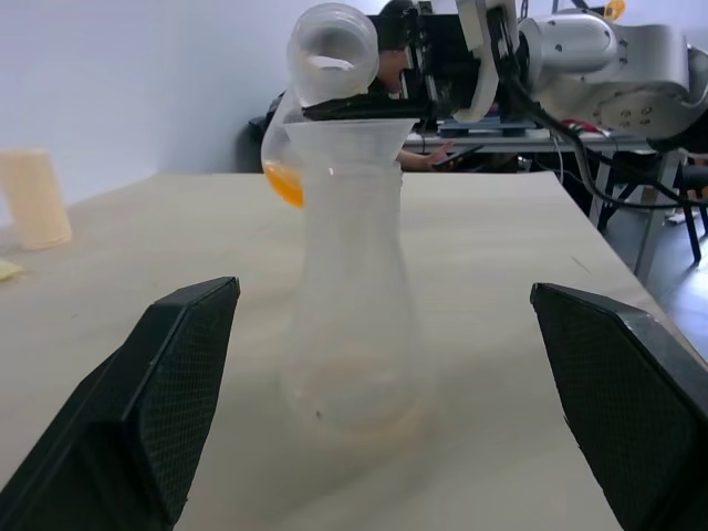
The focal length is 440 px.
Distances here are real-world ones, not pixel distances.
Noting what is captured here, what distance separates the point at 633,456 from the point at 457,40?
21.3 centimetres

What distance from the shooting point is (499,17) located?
0.695 ft

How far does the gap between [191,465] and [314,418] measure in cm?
15.2

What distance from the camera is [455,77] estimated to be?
22.3 cm

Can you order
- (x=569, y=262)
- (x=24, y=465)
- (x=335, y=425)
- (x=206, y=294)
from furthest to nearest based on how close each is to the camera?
(x=569, y=262), (x=335, y=425), (x=206, y=294), (x=24, y=465)

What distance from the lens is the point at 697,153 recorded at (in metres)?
0.303

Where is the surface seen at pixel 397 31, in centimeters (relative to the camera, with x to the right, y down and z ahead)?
(2.2, -11.8, 21.7)

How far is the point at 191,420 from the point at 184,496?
0.013 m

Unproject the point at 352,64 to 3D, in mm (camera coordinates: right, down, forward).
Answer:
(0, -88, 189)

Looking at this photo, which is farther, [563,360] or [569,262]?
[569,262]

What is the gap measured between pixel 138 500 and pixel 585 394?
2.99 inches

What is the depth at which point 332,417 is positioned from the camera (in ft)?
0.724

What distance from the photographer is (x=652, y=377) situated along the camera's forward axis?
0.063m

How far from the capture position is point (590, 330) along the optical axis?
7.8 centimetres

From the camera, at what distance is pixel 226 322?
9.1cm

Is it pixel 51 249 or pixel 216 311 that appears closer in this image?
pixel 216 311

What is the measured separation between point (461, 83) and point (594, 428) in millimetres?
195

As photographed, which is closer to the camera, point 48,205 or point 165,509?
point 165,509

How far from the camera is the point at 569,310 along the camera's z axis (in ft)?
0.284

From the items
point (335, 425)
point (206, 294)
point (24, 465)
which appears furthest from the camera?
point (335, 425)

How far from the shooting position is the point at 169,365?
6.5 cm

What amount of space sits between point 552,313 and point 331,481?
0.138 meters

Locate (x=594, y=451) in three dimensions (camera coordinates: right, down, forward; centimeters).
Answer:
(4.2, 3.3, 7.6)
